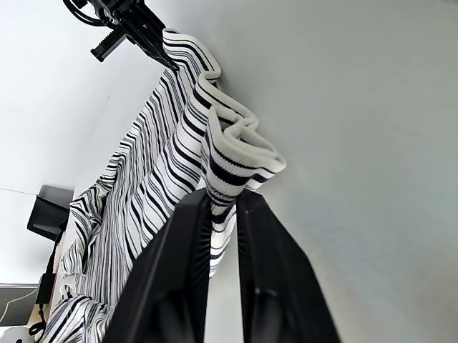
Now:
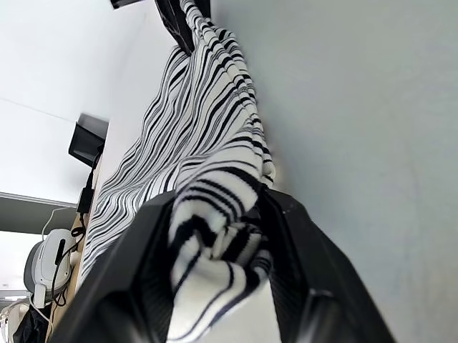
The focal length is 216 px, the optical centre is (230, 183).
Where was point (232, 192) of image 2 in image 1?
moved
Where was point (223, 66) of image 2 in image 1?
moved
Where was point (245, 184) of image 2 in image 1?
moved
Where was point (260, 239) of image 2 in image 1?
moved
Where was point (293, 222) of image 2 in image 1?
on the gripper
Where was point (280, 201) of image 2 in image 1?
on the gripper
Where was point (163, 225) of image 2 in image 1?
on the gripper
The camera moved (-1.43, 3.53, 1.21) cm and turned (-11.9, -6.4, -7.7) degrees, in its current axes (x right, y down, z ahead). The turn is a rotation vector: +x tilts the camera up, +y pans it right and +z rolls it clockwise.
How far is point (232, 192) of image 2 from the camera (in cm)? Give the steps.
Match in image 1: it moved, so can't triangulate
Depth by eye ≈ 7.3 cm
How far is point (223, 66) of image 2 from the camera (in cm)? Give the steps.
Match in image 1: it moved, so can't triangulate
Depth by eye ≈ 17.0 cm
